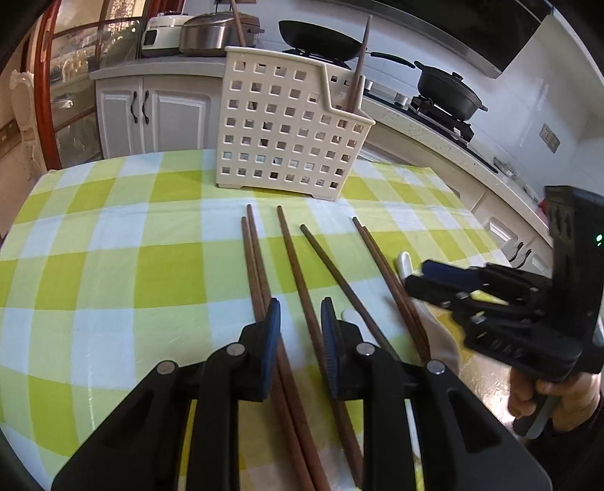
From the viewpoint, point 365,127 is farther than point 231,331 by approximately 0.054m.
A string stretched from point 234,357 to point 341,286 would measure 0.129m.
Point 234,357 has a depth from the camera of 0.075m.
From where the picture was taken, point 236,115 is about 0.175m away.
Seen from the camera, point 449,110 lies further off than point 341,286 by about 0.339m.
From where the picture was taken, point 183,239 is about 0.179m away.
